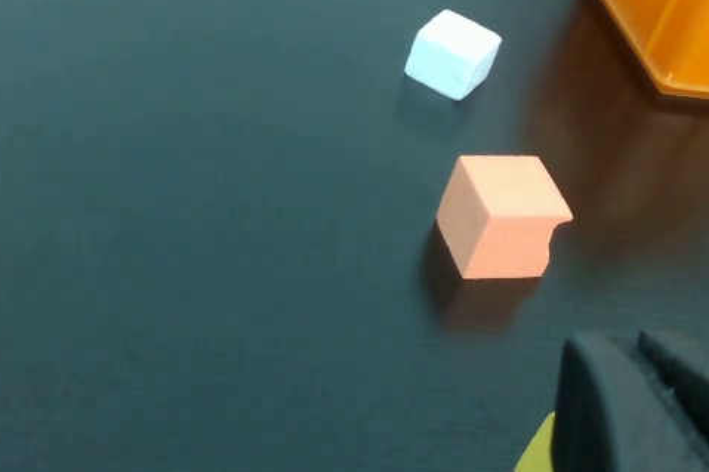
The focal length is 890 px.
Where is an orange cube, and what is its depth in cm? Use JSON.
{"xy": [502, 215], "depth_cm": 35.5}
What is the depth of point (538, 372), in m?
0.346
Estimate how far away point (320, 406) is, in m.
0.316
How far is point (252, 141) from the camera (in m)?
0.424
